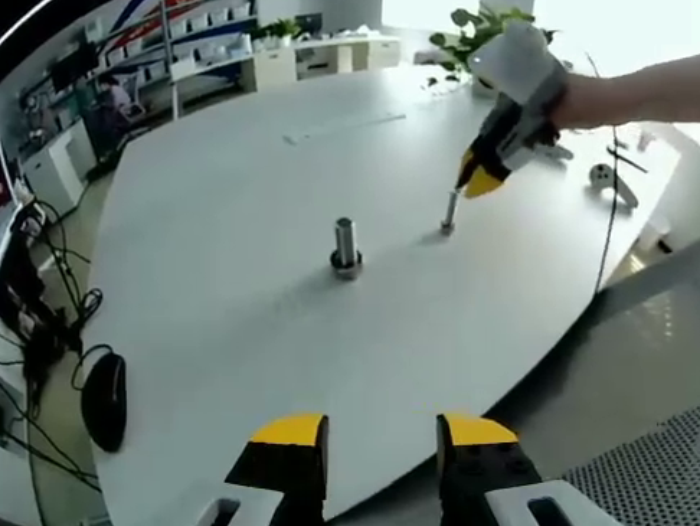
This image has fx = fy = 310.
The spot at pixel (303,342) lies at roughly 28.8 cm from the camera.
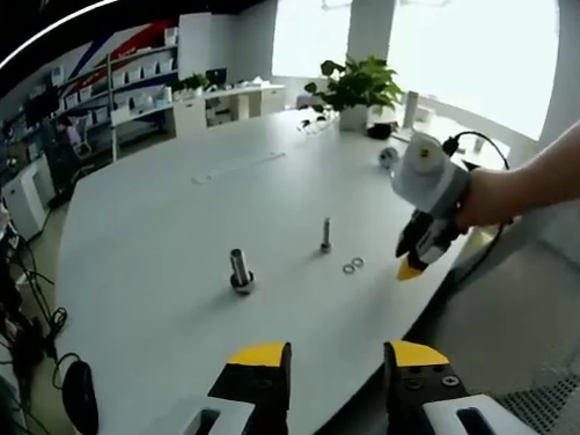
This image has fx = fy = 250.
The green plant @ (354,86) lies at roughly 88.2 cm from the camera.
